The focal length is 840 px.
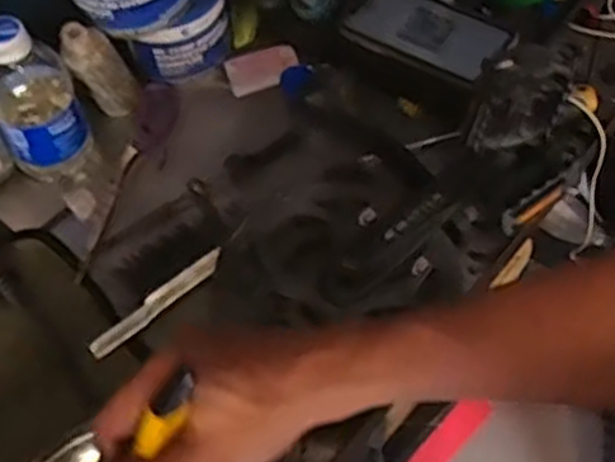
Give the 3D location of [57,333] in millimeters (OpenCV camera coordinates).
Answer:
(-185, 74, 674)

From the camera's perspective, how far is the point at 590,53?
76.0cm

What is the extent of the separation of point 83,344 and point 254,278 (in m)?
0.14

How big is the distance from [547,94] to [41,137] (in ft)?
1.29

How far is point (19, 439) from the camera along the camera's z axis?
642mm

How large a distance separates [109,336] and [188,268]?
75 mm

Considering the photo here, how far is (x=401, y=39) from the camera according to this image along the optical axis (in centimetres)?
71.7

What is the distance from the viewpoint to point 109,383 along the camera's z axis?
2.150 ft

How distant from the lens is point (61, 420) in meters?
0.64

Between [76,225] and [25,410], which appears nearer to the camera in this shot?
[25,410]

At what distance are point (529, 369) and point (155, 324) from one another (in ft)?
1.06

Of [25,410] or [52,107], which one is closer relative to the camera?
[25,410]

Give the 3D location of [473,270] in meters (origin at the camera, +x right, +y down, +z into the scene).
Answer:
(0.135, 0.032, 0.679)

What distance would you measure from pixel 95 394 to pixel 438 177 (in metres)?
0.30

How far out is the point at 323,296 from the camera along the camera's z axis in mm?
629

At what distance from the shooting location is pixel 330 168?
0.74m

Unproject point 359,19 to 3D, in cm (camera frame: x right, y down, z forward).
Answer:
(4.6, -18.9, 73.9)

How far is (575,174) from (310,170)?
0.23 m

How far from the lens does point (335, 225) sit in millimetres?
663

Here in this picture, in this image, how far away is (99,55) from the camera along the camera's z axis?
69.3 cm
